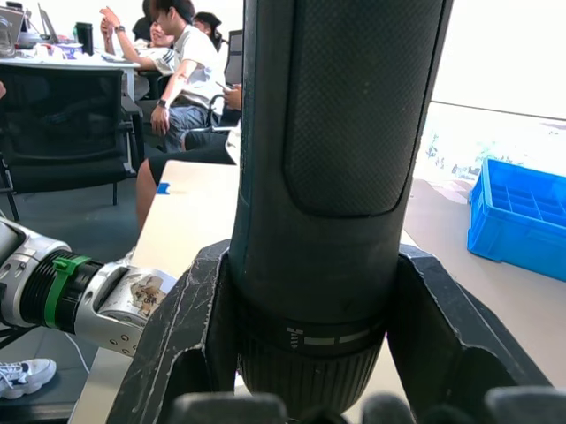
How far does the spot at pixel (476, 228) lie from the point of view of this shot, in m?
About 0.508m

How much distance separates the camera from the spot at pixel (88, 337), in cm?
About 24.1cm

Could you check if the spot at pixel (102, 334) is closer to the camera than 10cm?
No

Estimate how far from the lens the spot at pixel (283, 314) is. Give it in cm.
About 7.0cm

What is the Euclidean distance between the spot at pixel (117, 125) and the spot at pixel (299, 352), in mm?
About 1349mm

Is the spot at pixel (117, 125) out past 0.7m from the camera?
Yes

